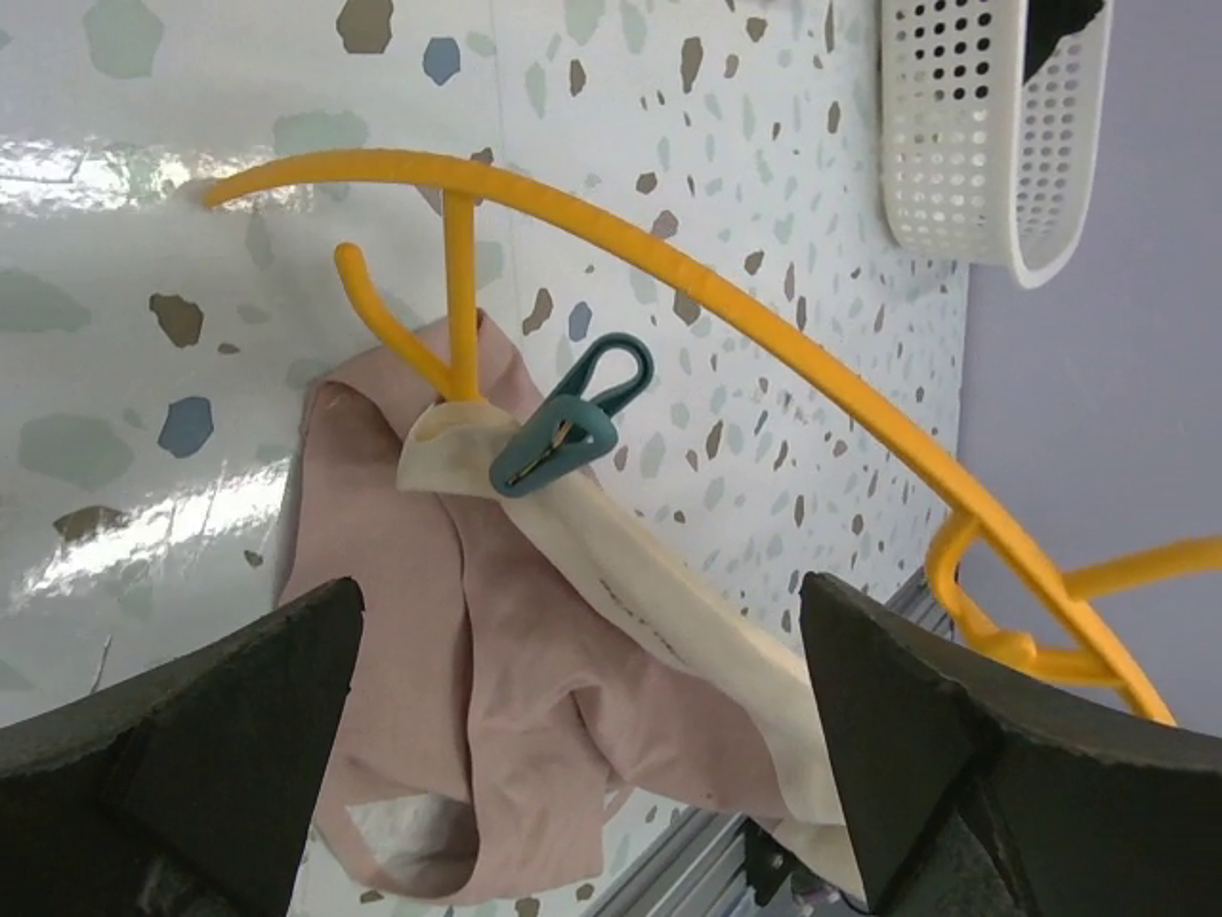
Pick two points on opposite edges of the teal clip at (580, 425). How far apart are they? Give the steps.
Real size ~ 2.0 cm
Endpoints: (546, 397), (609, 450)
Size in pixels = sqrt((609 - 546)**2 + (450 - 397)**2) = 82 px
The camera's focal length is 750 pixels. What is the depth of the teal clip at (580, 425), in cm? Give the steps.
Distance from the camera = focal length * real size / size in pixels = 750 * 2.0 / 82 = 18.3 cm
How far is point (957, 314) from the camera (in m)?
0.64
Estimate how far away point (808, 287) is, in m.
0.43
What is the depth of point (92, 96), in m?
0.16
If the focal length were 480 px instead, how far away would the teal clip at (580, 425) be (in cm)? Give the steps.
Distance from the camera = focal length * real size / size in pixels = 480 * 2.0 / 82 = 11.7 cm
